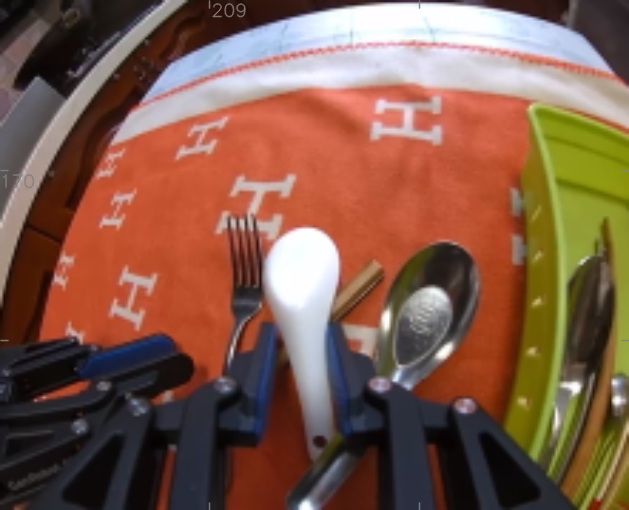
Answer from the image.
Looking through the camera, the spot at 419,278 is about 120 mm away.
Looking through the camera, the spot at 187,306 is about 165 mm away.
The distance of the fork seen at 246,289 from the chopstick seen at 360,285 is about 63 mm.
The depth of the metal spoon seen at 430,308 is 117 mm.
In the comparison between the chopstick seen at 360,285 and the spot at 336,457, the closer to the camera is the spot at 336,457.
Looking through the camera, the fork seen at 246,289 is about 154 mm away.
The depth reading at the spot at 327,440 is 107 mm.
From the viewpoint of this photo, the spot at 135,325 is 174 mm away.
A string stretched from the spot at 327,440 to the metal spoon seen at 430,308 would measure 74 mm.
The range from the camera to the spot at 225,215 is 180 mm.
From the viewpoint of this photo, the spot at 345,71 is 201 mm away.
